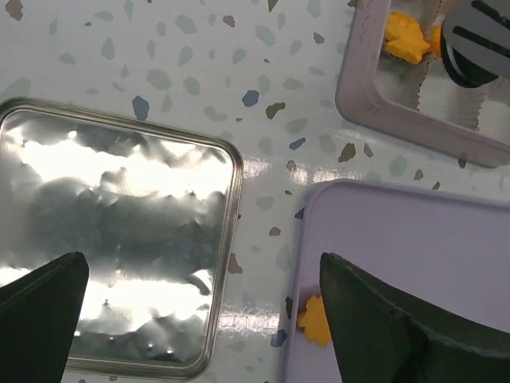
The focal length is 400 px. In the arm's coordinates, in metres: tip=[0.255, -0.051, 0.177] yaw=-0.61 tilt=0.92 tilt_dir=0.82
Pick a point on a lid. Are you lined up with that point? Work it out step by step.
Lid: pixel (103, 201)
Where the gripper would land if it went straight down: (171, 238)
Offset right in the image ~ -0.050 m
Offset up in the image ~ 0.027 m
Image right, in the arm's axes = (cos(yaw), sin(yaw)) = (cos(-0.61), sin(-0.61)) = (0.820, -0.573)
Image up, in the arm's axes = (-sin(yaw), cos(yaw)) = (0.573, 0.820)
Move = offset right * image right + offset up * image up = -0.050 * (0.820, -0.573) + 0.027 * (0.573, 0.820) = (-0.026, 0.051) m
Goal = tip + move = (0.255, -0.051) + (-0.026, 0.051) = (0.229, 0.000) m
Length of the move = sqrt((-0.026)**2 + 0.051**2) = 0.057 m
Lined up (within 0.02 m)? 0.057 >= 0.02, so no
